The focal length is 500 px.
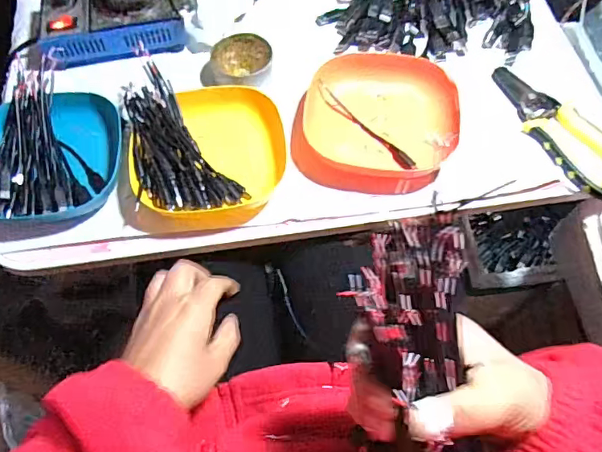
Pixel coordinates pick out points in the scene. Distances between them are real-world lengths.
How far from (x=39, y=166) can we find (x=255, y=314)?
0.244m

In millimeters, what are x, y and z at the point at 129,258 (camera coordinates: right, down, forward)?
(-150, 28, 422)

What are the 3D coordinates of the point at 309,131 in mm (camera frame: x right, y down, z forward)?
(7, -91, 484)

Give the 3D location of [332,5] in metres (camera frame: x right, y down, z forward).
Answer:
(0.034, -0.252, 0.580)

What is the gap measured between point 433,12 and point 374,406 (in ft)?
1.429

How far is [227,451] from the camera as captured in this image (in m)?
0.342

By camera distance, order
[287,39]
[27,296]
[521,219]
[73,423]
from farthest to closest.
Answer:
[521,219], [27,296], [287,39], [73,423]

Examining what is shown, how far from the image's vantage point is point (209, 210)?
43.4 cm

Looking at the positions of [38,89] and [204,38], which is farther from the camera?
[204,38]

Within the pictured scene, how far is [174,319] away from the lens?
13.72 inches

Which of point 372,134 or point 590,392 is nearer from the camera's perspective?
point 590,392

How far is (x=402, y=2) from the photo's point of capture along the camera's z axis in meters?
0.551

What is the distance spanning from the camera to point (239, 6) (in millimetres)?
569

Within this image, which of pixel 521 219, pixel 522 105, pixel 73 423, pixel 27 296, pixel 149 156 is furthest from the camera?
pixel 521 219

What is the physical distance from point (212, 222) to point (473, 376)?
0.249 meters

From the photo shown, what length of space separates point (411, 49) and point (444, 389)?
15.32 inches

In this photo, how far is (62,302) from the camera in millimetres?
824

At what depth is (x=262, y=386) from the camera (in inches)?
15.77

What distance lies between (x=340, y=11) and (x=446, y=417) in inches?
17.89

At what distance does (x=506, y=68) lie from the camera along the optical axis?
1.699ft

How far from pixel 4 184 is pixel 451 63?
451mm

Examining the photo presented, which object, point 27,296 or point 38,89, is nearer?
point 38,89

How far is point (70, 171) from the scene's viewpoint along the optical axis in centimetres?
45.6
